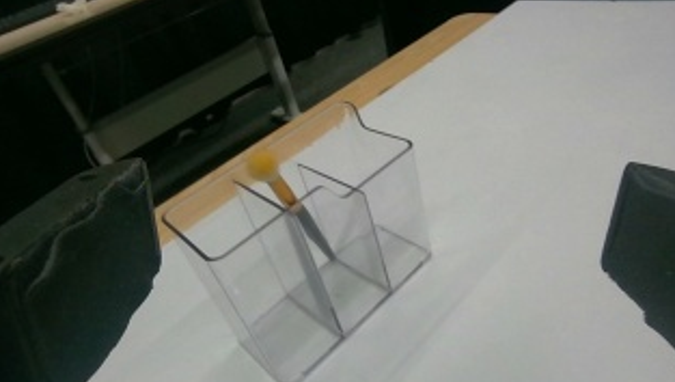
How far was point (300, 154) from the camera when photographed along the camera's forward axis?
0.284m

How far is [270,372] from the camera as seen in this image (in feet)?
0.817

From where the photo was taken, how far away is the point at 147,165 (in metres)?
2.074

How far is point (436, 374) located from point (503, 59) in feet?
1.286

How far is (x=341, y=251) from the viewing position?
0.244m

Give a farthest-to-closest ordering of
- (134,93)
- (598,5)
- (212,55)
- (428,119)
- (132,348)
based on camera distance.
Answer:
(212,55)
(134,93)
(598,5)
(428,119)
(132,348)

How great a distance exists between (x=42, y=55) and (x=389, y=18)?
3.214ft

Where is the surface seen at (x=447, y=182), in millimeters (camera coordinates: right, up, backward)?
(87, 7, -368)

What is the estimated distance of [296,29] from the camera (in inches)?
95.72

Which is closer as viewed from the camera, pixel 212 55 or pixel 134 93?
pixel 134 93

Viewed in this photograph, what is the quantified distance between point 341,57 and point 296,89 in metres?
0.382

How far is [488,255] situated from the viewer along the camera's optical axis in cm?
29.4

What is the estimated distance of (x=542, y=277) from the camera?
0.270m

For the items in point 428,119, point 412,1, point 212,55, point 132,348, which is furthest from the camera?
point 212,55

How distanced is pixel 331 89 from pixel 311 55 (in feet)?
1.458

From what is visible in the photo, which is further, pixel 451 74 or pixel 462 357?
pixel 451 74

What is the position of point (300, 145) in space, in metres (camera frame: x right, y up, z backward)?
(-0.022, 0.027, -0.283)

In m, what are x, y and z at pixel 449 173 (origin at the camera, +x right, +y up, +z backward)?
(0.090, 0.014, -0.375)

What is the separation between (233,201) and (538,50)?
40.6 centimetres

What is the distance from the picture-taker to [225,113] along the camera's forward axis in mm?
2293

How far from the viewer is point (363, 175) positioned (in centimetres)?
31.1

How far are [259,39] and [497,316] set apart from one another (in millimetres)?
1770

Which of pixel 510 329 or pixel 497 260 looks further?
pixel 497 260
